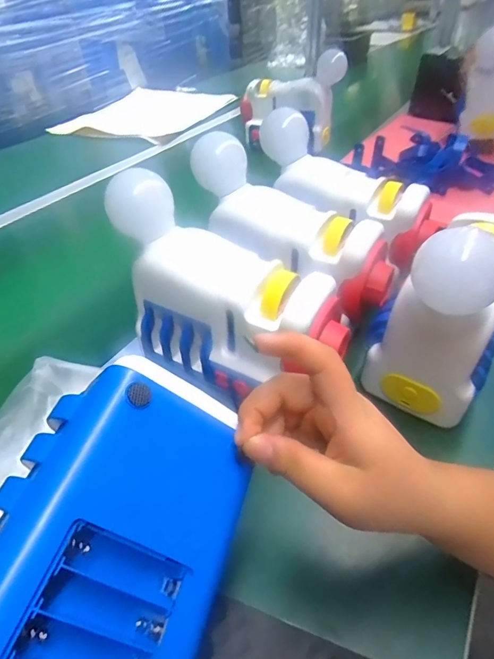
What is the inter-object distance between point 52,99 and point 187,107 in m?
0.39

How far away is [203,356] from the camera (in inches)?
14.71

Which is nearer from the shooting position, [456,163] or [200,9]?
[456,163]

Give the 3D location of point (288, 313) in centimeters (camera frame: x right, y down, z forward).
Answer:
(3.2, -1.2, 31.3)

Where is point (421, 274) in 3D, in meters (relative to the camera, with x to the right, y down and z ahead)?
(0.123, -0.039, 0.284)

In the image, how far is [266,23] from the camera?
2124 mm

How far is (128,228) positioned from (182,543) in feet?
0.86

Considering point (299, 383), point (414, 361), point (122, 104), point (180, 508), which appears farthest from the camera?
point (122, 104)

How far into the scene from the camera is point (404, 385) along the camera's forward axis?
36.7 centimetres

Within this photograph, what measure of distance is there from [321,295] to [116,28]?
4.756 ft

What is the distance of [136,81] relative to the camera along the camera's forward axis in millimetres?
1437

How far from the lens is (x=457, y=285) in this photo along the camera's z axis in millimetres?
274

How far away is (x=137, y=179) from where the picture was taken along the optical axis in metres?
0.35

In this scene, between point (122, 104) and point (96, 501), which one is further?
point (122, 104)

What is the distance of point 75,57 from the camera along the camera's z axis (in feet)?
3.97

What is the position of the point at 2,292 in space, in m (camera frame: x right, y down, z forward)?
(-0.512, -0.078, 0.844)

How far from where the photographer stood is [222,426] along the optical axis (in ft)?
0.72

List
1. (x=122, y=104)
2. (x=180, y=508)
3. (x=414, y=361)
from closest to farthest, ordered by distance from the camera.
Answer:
(x=180, y=508) < (x=414, y=361) < (x=122, y=104)

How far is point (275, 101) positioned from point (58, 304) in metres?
0.67

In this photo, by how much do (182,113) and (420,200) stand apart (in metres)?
0.99

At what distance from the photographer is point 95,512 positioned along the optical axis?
0.17 metres

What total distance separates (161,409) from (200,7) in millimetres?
1941

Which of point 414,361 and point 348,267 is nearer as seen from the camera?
point 414,361
